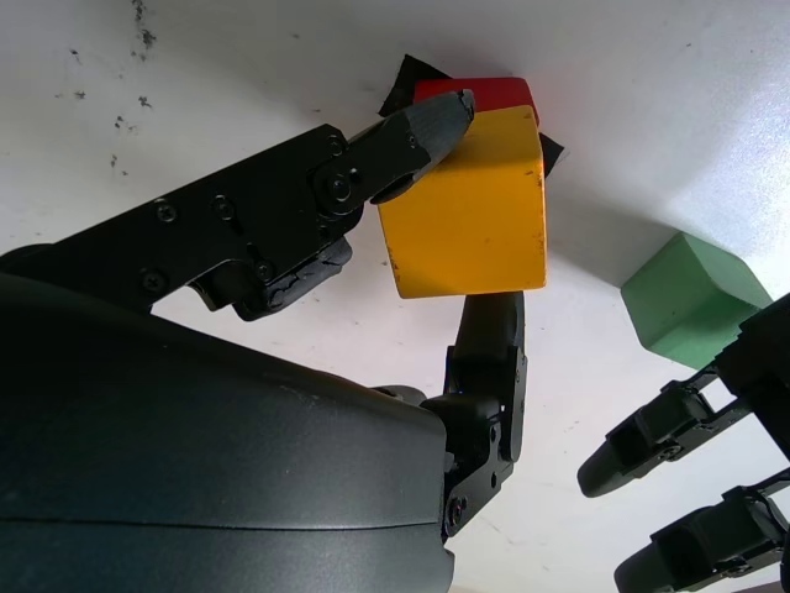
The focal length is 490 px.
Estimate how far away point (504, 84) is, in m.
0.202
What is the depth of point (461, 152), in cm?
12.6
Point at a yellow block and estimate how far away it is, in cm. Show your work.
Pixel: (464, 234)
Edge pixels: (379, 209), (544, 196)
Size in pixels = sqrt((544 - 379)^2 + (209 - 196)^2) = 166 px
Physical size: about 4.4 cm
Depth = focal length * physical size / size in pixels = 490 * 4.4 / 166 = 13.0 cm
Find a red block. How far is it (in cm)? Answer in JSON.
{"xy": [495, 93], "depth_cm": 19.6}
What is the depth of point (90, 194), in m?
0.263
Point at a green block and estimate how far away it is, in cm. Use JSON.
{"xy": [689, 297], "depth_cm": 23.3}
